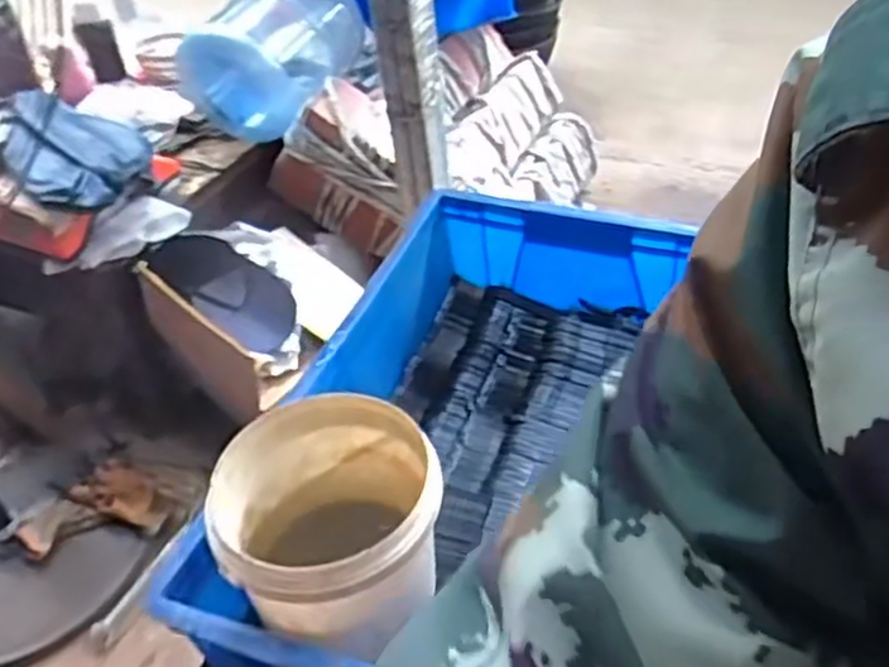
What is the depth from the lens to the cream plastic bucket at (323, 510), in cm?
60.2
